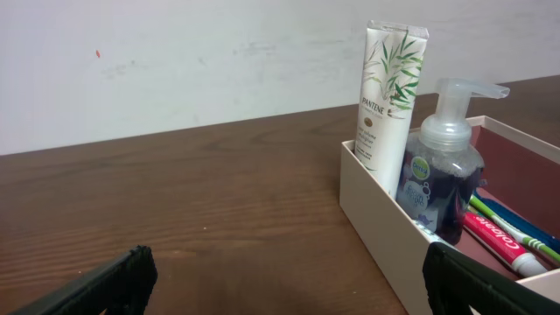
sideways offset the bottle at (442, 162) vs gripper

right by 14.5 centimeters

Is the green toothbrush located at the right of the gripper, in this picture? Answer yes or no.

yes

wrist view, fingers at the tube at (395, 40), up or down?

up

